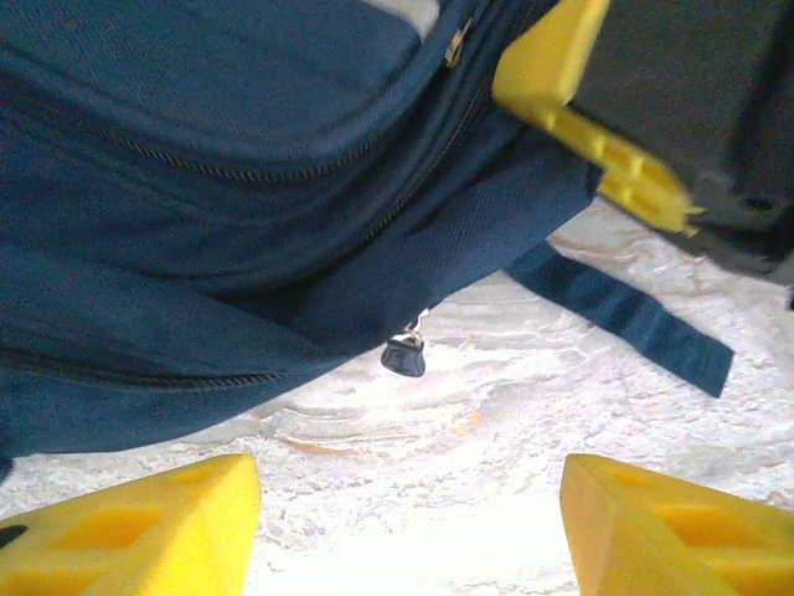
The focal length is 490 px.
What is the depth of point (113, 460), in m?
0.161
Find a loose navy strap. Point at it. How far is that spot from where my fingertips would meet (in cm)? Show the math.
Where the fingertips would meet: pixel (409, 482), depth ≈ 9.3 cm
Loose navy strap: pixel (620, 312), depth ≈ 21.5 cm
Forward = object depth - fingertip depth = 21.5 - 9.3 = 12.2 cm
Right of the fingertips ≈ 9.5 cm
Down from the fingertips ≈ -2.9 cm
Straight-line distance = sqrt(forward^2 + right^2 + down^2) = sqrt(12.2^2 + 9.5^2 + (-2.9)^2) = 15.7 cm
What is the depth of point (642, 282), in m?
0.221
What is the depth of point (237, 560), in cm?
8.4
